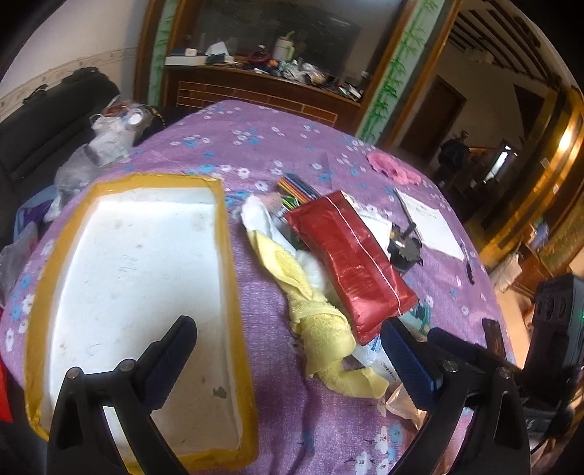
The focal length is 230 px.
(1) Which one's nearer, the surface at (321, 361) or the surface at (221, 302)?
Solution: surface at (321, 361)
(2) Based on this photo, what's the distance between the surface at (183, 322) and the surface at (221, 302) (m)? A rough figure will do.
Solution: 0.12
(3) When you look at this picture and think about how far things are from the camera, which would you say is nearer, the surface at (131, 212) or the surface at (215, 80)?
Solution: surface at (131, 212)
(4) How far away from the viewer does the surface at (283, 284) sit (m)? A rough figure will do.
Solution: 0.22
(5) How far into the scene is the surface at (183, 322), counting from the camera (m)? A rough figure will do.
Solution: 0.09
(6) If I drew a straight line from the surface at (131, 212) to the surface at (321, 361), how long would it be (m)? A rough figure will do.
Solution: 0.28
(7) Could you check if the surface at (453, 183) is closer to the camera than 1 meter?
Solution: no
